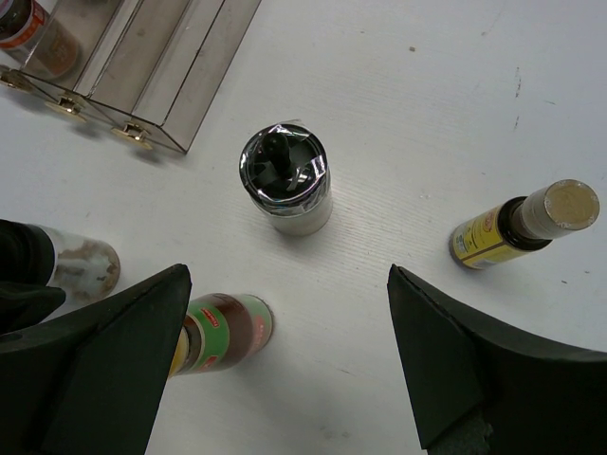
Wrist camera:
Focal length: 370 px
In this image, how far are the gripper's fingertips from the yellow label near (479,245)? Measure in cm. Looks like 18.7 centimeters.
